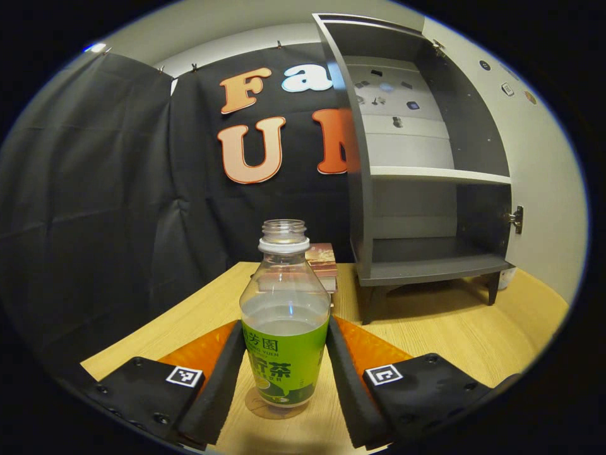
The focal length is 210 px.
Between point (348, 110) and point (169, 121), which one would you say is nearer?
point (348, 110)

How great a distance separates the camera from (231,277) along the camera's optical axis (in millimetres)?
669

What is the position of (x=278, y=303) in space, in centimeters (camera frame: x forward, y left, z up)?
(10.5, 1.3, -4.8)

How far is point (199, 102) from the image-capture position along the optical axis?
0.714 meters

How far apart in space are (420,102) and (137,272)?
122.3 centimetres

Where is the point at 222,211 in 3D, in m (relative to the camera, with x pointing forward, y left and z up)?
(0.834, 0.352, 0.082)

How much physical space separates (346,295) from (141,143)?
39.37 inches

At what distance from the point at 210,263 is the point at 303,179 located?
1.953 feet

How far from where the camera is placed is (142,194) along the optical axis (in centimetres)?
59.6

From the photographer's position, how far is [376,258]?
423 mm

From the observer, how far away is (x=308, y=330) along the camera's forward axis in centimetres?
10.2

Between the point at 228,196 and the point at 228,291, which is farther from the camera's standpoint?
the point at 228,196

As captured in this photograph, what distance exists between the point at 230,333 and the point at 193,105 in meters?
1.087

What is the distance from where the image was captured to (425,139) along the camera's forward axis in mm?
491

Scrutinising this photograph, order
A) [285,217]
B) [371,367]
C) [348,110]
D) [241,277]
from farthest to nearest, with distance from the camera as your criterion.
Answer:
1. [285,217]
2. [241,277]
3. [348,110]
4. [371,367]

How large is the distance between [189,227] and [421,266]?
0.860 m

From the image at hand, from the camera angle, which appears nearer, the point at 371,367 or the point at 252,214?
the point at 371,367

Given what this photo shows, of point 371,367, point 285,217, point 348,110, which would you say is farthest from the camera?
point 285,217

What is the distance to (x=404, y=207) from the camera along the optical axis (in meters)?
0.528

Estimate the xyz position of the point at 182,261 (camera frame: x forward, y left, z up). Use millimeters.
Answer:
(752, 518, -169)

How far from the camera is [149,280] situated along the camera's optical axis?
0.584 metres

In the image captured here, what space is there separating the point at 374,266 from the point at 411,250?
0.148m

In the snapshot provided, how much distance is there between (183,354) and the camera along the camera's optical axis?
75mm
